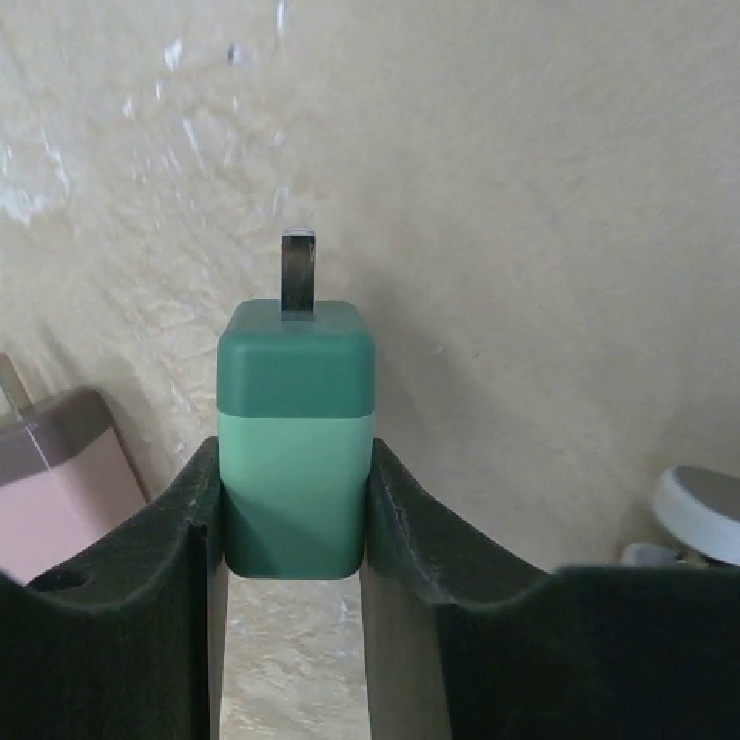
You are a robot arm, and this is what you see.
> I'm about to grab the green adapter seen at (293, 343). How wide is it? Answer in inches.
1 inch.
